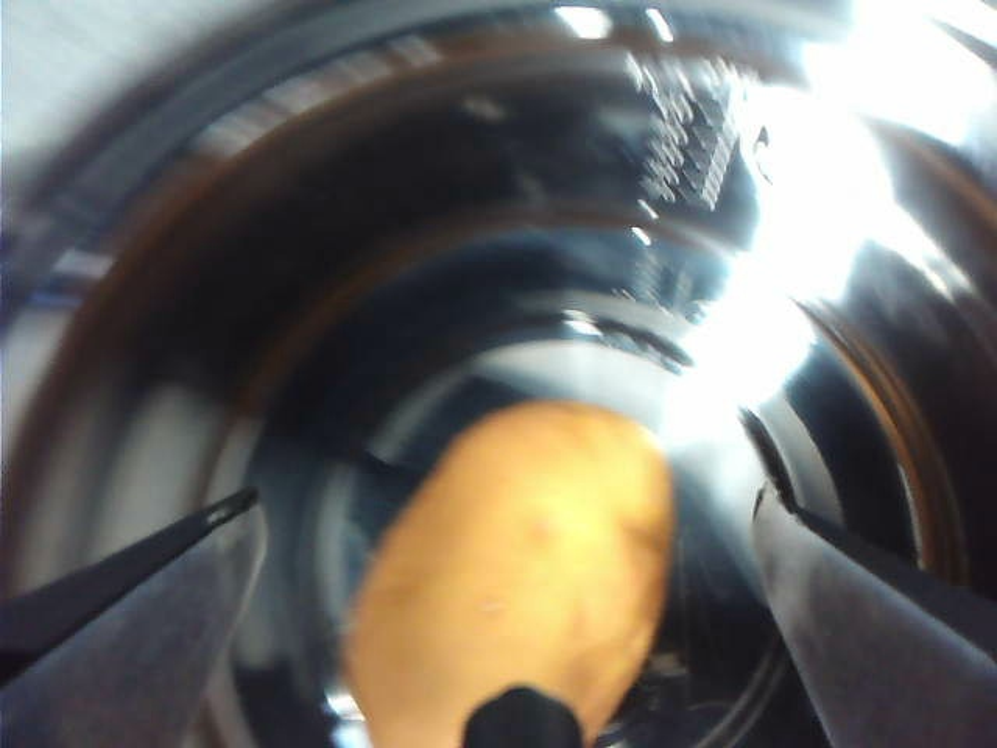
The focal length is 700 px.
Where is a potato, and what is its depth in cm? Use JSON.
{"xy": [513, 575], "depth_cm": 12.8}
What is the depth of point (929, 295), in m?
0.135
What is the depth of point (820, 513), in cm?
17.9
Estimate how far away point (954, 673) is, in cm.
8.3
